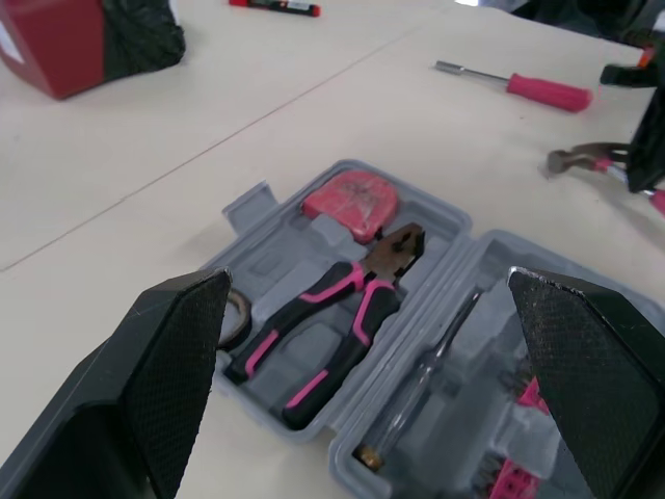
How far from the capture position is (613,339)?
0.216 ft

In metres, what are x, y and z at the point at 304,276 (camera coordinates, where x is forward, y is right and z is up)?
(0.262, -0.021, -0.017)

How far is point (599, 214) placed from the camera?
32.9 centimetres

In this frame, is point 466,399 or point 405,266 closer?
point 466,399

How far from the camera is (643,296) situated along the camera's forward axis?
0.252 metres

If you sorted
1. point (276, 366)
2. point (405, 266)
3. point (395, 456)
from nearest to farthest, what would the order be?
point (395, 456), point (276, 366), point (405, 266)

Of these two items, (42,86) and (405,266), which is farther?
(42,86)

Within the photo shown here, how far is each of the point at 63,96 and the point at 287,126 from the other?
0.236 m

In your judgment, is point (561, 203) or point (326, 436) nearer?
point (326, 436)

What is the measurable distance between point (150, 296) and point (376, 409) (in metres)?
0.157

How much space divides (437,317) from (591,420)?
0.168 m

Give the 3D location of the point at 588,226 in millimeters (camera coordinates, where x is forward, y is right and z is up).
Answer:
(320, 199, 18)

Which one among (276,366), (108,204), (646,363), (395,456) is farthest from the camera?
(108,204)

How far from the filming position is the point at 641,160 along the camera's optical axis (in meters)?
0.294

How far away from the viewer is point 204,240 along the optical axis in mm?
294

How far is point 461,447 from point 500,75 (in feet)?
1.437

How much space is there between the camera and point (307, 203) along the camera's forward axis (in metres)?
0.302

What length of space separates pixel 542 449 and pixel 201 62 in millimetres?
504

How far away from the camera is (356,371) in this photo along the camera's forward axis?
217 millimetres

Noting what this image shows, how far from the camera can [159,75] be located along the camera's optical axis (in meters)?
0.458

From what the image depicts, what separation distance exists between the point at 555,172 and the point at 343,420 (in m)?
0.294

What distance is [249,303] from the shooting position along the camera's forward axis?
254 millimetres

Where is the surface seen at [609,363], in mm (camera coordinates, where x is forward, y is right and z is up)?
(67, 45, -19)
